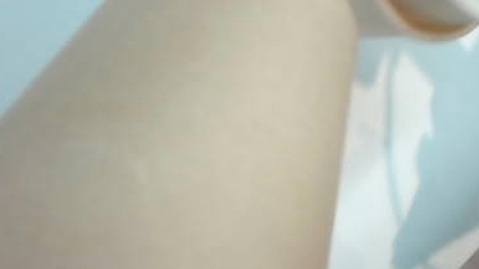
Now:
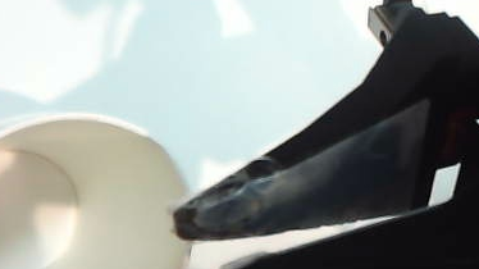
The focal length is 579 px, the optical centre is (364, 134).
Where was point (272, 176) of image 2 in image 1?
moved
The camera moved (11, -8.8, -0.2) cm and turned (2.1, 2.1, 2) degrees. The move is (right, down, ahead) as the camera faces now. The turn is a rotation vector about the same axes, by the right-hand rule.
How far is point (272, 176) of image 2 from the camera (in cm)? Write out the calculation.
In image 1: it moved, so can't triangulate
Depth by eye ≈ 13.9 cm
